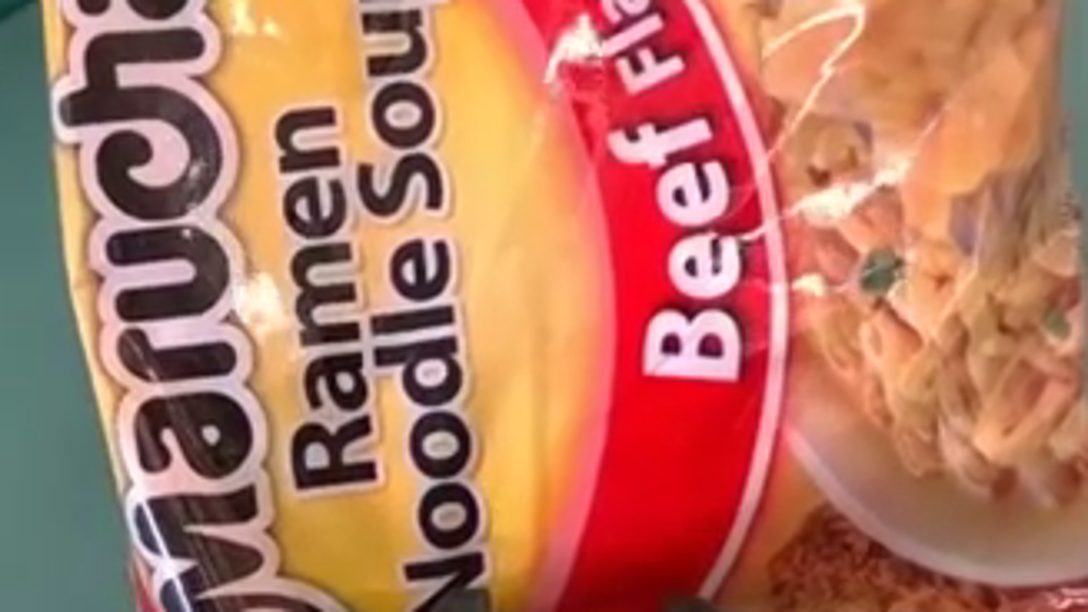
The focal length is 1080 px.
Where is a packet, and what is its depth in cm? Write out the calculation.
Location: (577, 221)
Opposite edges: (98, 393), (1081, 298)
Span in pixels = sqrt((1081 - 98)^2 + (393 - 298)^2) = 988 px
True span ≈ 8.4 cm
Distance from the camera = focal length * true span / span in pixels = 1080 * 8.4 / 988 = 9.2 cm
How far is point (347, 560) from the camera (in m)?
0.091
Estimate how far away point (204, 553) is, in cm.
8.8
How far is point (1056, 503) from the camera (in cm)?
9.5
